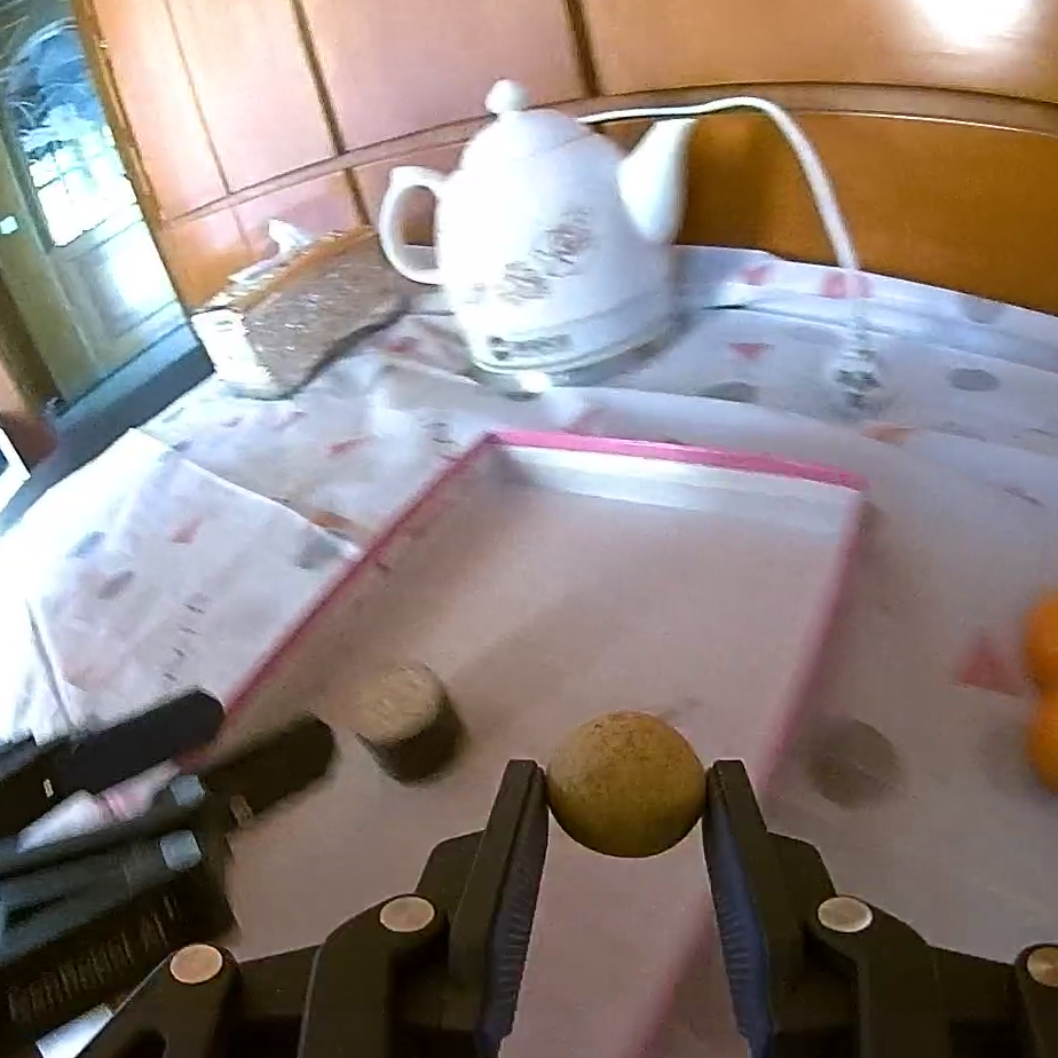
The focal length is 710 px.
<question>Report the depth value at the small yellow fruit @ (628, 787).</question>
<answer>I'd say 0.11 m.</answer>
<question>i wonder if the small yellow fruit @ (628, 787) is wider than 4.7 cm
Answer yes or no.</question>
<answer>no</answer>
